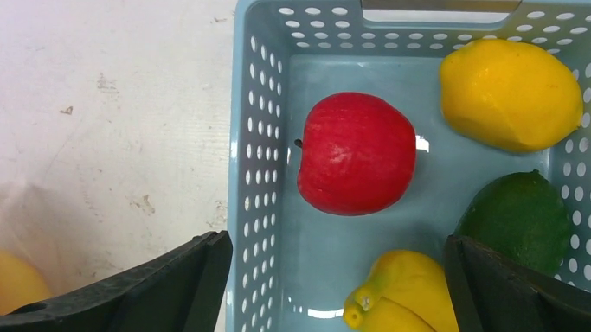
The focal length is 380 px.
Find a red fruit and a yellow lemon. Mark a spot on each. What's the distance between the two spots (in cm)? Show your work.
Red fruit: pixel (357, 164), depth ≈ 20.6 cm
Yellow lemon: pixel (510, 89), depth ≈ 20.2 cm
Offset across the image ≈ 9.2 cm
Depth offset = 20.6 − 20.2 = 0.4 cm
Straight-line distance = √(offset across the image² + depth offset²) = √(9.2² + 0.4²) = 9.2 cm
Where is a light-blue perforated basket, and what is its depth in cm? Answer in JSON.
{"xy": [314, 52], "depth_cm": 26.3}
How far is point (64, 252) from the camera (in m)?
0.302
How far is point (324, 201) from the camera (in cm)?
21.8
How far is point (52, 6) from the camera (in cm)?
28.8
